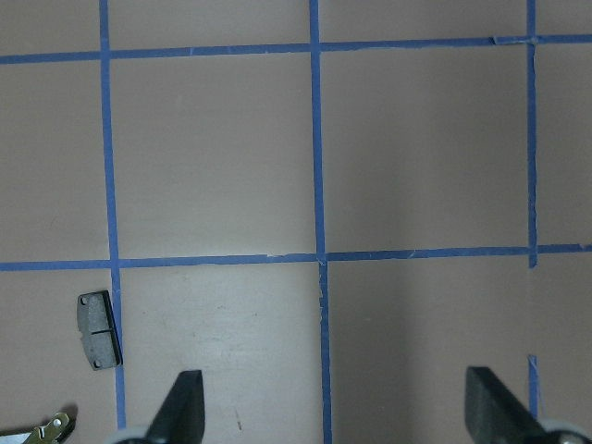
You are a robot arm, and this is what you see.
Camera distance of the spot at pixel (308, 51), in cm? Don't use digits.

Forty-nine centimetres.

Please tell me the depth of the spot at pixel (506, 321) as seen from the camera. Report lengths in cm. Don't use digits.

Fifty centimetres.

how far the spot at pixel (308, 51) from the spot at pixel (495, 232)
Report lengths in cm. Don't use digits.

Thirty centimetres.

